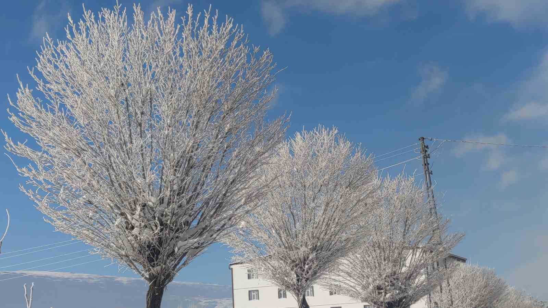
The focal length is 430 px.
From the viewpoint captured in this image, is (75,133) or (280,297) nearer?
(75,133)

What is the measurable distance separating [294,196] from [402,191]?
9.89 meters

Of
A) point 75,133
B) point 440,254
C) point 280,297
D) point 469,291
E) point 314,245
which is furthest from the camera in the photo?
point 280,297

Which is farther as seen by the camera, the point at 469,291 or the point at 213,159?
the point at 469,291

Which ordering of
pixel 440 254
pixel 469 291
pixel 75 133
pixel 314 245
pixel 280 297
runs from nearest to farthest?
pixel 75 133, pixel 314 245, pixel 440 254, pixel 469 291, pixel 280 297

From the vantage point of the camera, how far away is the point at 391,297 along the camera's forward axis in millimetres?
21438

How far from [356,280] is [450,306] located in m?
12.4

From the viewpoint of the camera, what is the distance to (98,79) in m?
7.94

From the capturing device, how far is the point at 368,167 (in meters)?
18.1

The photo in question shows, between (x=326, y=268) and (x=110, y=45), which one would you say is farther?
(x=326, y=268)

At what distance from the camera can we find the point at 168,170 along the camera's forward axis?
794cm

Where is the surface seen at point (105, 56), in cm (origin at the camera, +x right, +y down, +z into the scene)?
(-313, -181, 801)

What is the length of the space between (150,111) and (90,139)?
118 centimetres

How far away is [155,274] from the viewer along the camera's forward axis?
27.3 ft

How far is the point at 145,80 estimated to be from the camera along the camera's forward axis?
26.5 ft

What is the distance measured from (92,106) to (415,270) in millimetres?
19258

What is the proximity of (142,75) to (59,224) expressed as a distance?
3.35 m

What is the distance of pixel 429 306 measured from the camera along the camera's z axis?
26344 millimetres

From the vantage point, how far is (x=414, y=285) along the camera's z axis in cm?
2234

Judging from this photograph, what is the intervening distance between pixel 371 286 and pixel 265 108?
14.6 m

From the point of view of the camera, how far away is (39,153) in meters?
8.24

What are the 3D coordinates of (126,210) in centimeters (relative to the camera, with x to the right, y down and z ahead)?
(-272, 105, 794)

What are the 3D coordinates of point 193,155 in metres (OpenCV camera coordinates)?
(-1.55, 0.02, 8.32)
